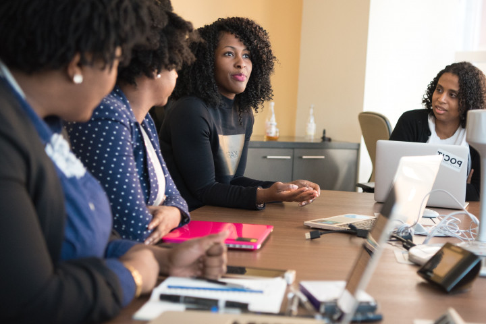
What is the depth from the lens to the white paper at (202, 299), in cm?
92.6
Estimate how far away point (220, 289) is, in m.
0.942
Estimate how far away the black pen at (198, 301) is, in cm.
87.9
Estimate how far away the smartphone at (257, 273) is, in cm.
106.2
